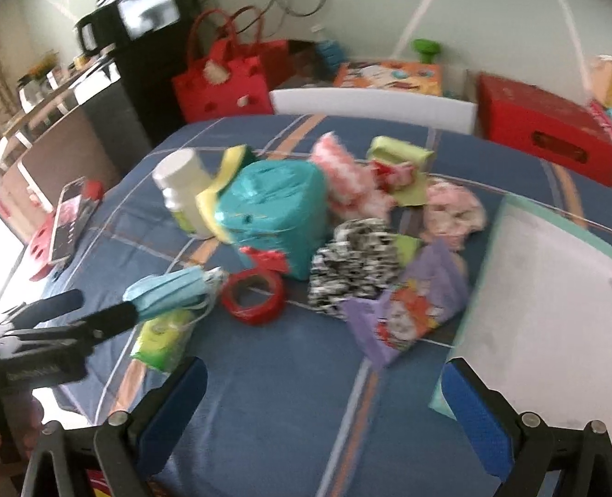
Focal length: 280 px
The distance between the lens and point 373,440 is 6 in.
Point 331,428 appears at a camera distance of 7 in.
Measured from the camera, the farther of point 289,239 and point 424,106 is point 424,106.
